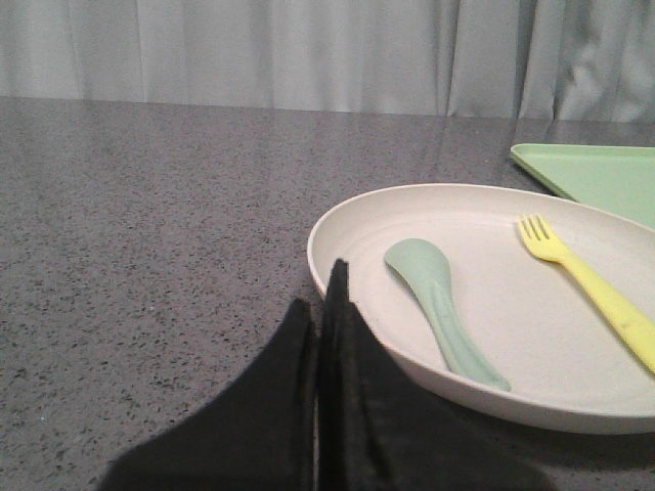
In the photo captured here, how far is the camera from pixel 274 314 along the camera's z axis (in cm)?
26.3

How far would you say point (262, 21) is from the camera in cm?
68.4

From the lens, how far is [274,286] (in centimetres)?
28.8

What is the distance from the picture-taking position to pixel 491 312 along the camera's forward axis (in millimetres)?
273

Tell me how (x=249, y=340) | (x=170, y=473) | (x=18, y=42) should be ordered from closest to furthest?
(x=170, y=473) < (x=249, y=340) < (x=18, y=42)

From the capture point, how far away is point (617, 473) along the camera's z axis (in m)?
0.184

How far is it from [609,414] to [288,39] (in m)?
0.630

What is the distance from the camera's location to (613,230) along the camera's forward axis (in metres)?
0.336

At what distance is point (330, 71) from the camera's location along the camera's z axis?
28.19 inches

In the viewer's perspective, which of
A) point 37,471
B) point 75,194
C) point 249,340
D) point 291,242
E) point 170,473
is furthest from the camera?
point 75,194

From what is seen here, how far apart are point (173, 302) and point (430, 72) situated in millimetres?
570

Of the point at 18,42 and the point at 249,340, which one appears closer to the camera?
the point at 249,340

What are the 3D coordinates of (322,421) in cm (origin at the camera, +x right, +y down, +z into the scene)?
(-0.1, 4.0, 10.1)

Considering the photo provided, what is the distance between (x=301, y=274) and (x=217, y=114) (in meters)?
0.439

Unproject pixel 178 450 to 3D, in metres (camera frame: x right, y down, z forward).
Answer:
(-0.018, 0.027, 0.060)

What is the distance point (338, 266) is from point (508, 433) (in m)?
0.117

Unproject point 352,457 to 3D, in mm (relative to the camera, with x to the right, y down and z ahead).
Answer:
(3, 32, 69)

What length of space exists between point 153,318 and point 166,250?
7.5cm

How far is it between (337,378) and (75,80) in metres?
0.736

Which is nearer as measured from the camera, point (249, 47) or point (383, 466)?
point (383, 466)

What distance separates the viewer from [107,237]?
33.5 cm

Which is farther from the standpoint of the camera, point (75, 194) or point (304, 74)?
point (304, 74)

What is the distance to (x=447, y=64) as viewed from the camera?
2.362 ft
